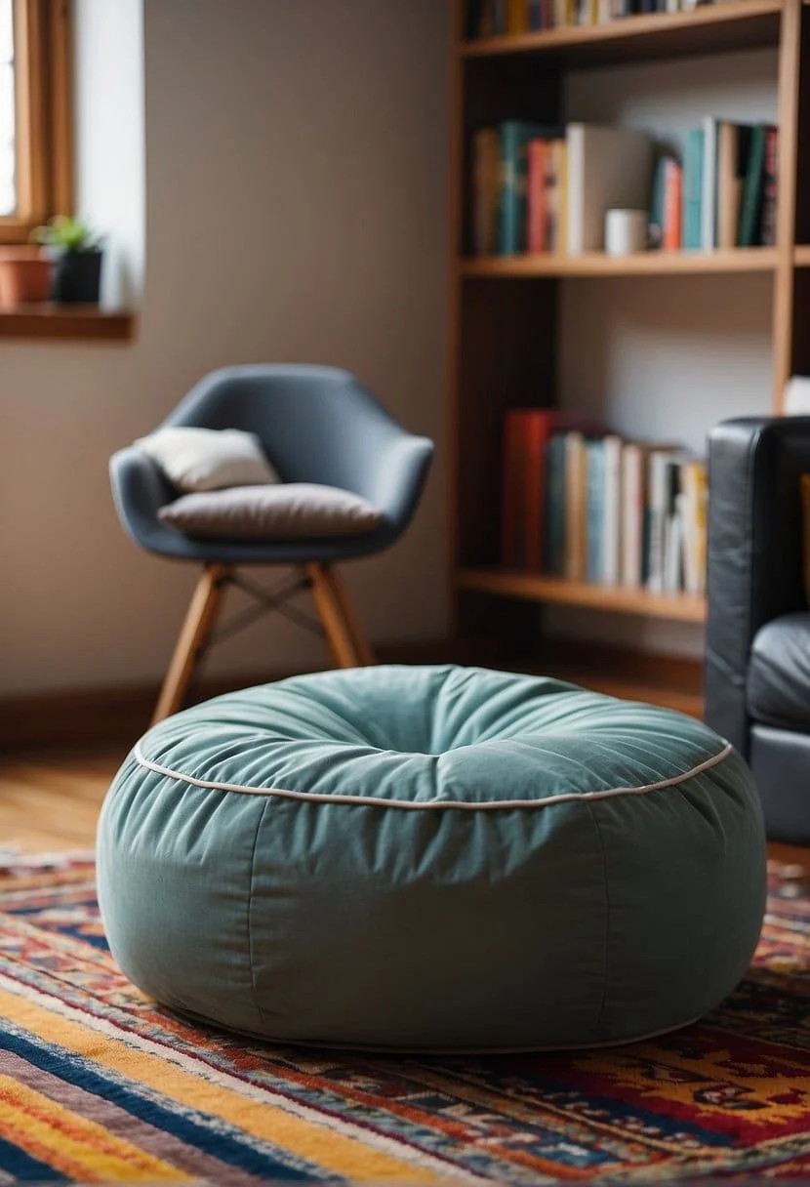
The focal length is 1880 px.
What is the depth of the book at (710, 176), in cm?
407.8
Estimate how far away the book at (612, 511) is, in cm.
445.3
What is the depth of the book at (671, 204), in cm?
421.9
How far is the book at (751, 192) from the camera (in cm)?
399.2
